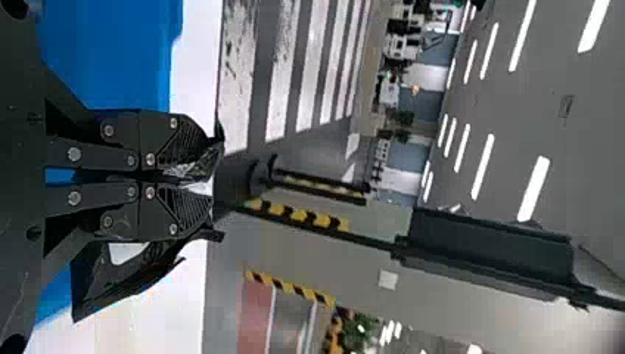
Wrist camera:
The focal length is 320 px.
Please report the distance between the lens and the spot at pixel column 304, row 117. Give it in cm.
Depth: 342.7 centimetres.
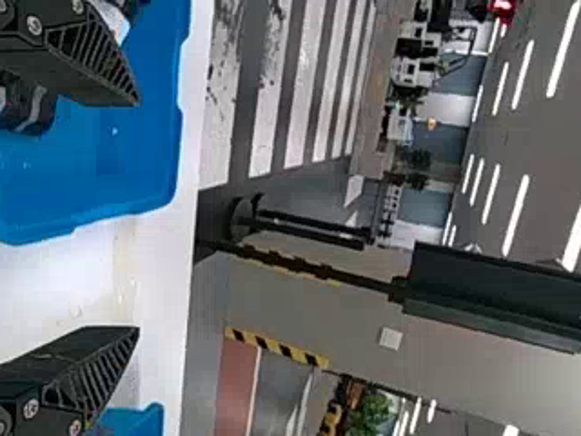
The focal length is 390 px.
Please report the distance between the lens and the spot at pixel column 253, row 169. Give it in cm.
Depth: 282.3 centimetres.
